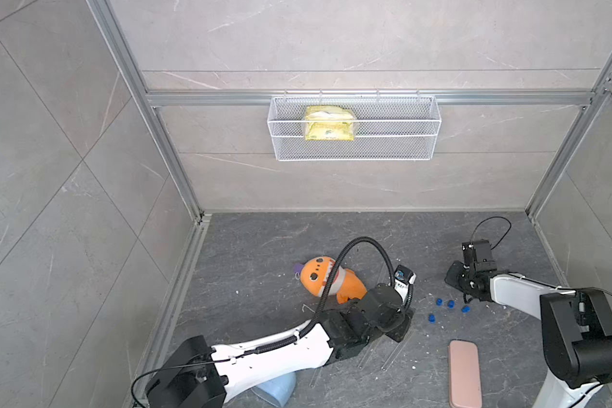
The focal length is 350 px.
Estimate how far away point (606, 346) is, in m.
0.508
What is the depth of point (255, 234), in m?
1.173
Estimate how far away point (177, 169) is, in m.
1.099
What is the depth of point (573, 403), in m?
0.556
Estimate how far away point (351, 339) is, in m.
0.581
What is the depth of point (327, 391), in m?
0.852
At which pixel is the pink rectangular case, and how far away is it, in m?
(464, 380), 0.840 m
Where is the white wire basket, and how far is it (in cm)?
(300, 128), 88.7 cm
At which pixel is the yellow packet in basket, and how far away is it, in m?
(335, 127), 0.877 m
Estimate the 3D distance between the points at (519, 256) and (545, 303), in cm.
64.5
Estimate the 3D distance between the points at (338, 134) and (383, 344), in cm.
55.4
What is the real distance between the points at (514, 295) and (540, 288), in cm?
6.2
